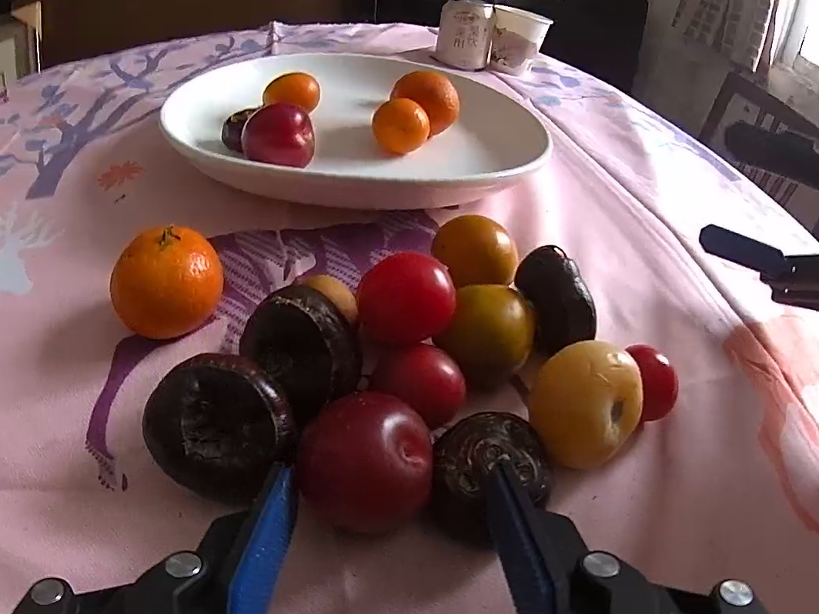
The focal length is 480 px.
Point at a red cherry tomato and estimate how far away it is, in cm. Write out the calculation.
Position in the image: (407, 298)
Edges: (356, 298), (456, 298)
Size in pixels = 456 - 356 = 100 px
Actual size ≈ 3.2 cm
Distance = focal length × actual size / size in pixels = 480 × 3.2 / 100 = 15.4 cm
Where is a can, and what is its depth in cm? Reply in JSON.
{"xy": [463, 41], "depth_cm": 46.0}
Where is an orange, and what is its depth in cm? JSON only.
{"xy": [168, 277], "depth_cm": 15.5}
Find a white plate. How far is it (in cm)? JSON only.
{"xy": [497, 141], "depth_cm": 30.8}
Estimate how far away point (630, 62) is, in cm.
124.4
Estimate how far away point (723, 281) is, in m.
0.252
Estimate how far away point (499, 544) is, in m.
0.102
